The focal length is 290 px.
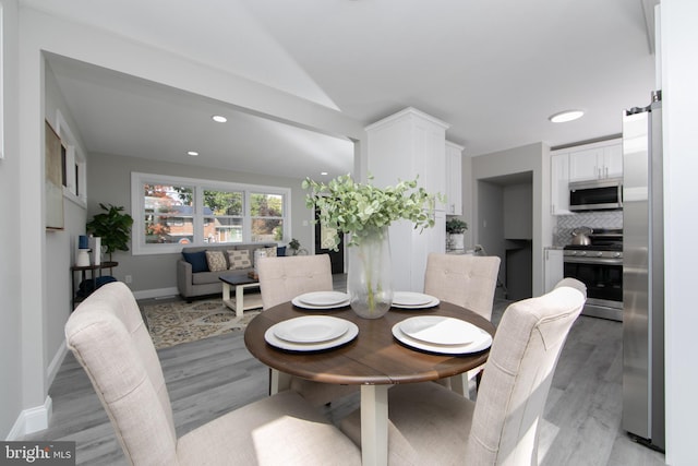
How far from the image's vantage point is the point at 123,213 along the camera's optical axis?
4.88 metres

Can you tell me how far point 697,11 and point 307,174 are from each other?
5755 mm

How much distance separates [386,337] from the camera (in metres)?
1.06

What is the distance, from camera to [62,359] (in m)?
2.53

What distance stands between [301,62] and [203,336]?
280 centimetres

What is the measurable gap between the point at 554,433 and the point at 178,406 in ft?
7.34

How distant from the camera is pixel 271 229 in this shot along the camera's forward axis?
6660mm

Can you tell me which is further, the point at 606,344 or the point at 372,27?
the point at 606,344

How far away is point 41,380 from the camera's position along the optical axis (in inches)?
64.3

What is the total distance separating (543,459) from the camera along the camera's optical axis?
1.42 m

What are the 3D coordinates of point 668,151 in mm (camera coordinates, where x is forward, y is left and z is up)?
(1310, -1447, 371)

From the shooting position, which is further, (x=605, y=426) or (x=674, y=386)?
(x=605, y=426)

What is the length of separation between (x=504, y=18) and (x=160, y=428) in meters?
2.47

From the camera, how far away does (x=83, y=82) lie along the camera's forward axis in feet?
8.52

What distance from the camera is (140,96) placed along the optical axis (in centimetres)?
289

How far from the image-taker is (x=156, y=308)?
418 cm

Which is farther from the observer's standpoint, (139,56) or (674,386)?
(139,56)

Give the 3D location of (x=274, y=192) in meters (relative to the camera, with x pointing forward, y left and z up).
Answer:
(6.67, 1.73, 0.93)

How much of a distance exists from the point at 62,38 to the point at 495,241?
224 inches

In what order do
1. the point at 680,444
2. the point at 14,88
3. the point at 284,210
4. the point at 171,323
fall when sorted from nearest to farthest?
the point at 680,444
the point at 14,88
the point at 171,323
the point at 284,210

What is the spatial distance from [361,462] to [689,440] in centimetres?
151

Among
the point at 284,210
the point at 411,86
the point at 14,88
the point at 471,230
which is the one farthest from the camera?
the point at 284,210

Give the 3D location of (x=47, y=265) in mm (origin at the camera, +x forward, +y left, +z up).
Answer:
(2137, 2232, -242)
